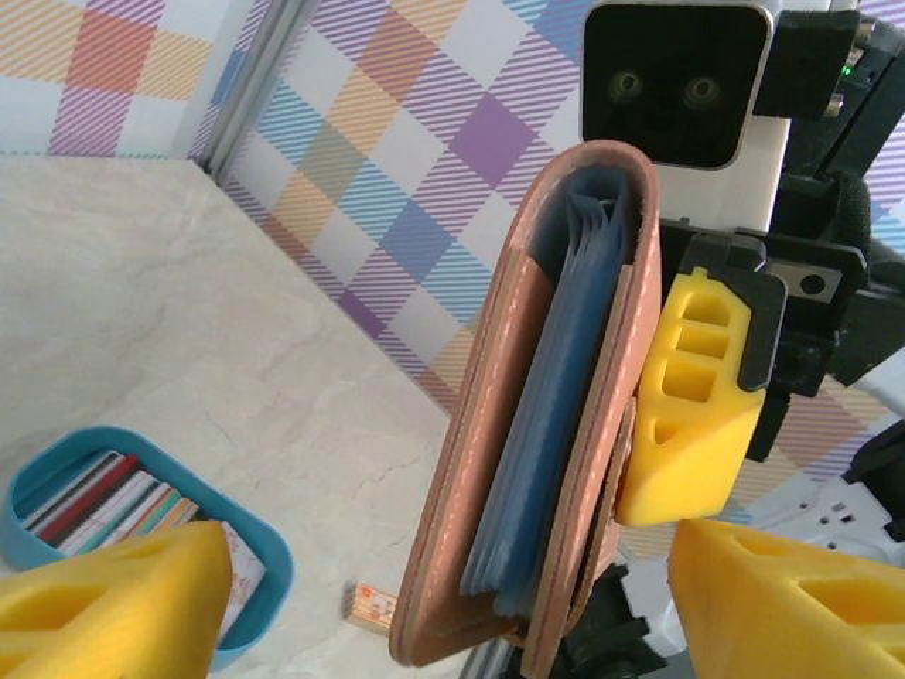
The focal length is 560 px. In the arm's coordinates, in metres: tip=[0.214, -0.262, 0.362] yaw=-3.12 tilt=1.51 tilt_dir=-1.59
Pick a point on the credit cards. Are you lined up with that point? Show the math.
Credit cards: pixel (98, 495)
Going straight down, the gripper lands at: (449, 551)
Offset right in the image: about -0.077 m
Offset up in the image: about 0.211 m
Image right, in the arm's axes = (cos(yaw), sin(yaw)) = (cos(-3.12), sin(-3.12)) = (-1.000, -0.022)
Image up, in the arm's axes = (-sin(yaw), cos(yaw)) = (0.022, -1.000)
Move = offset right * image right + offset up * image up = -0.077 * (-1.000, -0.022) + 0.211 * (0.022, -1.000) = (0.082, -0.209) m
Goal = tip + move = (0.214, -0.262) + (0.082, -0.209) = (0.296, -0.471) m
Length of the move = sqrt(0.082^2 + (-0.209)^2) = 0.225 m
Lined up (within 0.02 m)? 0.225 >= 0.02, so no
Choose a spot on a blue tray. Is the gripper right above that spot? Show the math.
Blue tray: pixel (276, 559)
Going straight down, the gripper lands at: (449, 551)
Offset right in the image: about 0.055 m (measured parallel to the ground, though from here the point appears left of the landing spot)
Offset up in the image: about 0.218 m
Image right, in the arm's axes = (cos(yaw), sin(yaw)) = (cos(-3.12), sin(-3.12)) = (-1.000, -0.022)
Image up, in the arm's axes = (-sin(yaw), cos(yaw)) = (0.022, -1.000)
Move = offset right * image right + offset up * image up = 0.055 * (-1.000, -0.022) + 0.218 * (0.022, -1.000) = (-0.050, -0.219) m
Goal = tip + move = (0.214, -0.262) + (-0.050, -0.219) = (0.164, -0.481) m
Length of the move = sqrt((-0.050)^2 + (-0.219)^2) = 0.225 m
Lined up (within 0.02 m)? 0.225 >= 0.02, so no
